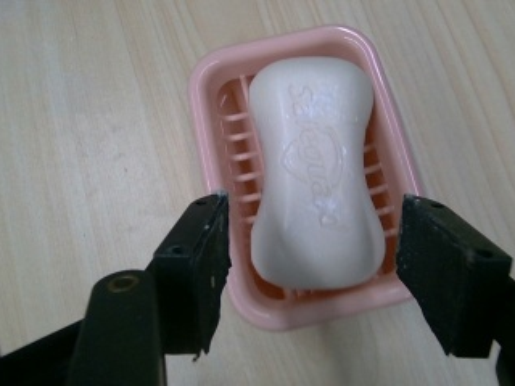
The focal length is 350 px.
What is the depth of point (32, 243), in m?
0.172
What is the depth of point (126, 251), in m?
0.171
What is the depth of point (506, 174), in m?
0.175
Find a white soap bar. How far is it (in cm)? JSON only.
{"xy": [316, 229], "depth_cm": 12.5}
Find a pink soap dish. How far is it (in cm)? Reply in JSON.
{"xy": [279, 309], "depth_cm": 13.7}
